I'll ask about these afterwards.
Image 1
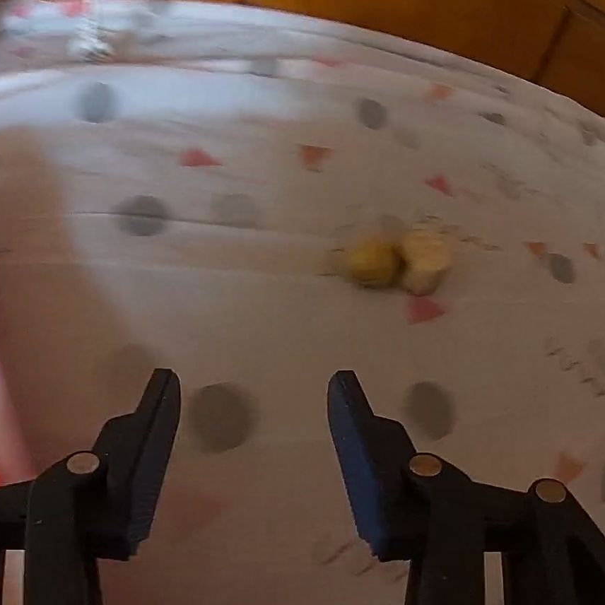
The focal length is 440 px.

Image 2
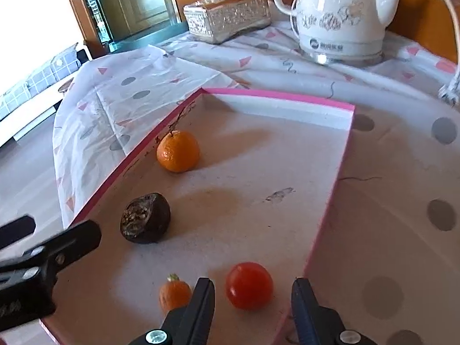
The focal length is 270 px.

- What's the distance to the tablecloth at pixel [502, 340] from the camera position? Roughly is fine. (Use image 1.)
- 9 inches or so.
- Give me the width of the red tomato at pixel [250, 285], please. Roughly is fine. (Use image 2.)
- roughly 1 inch
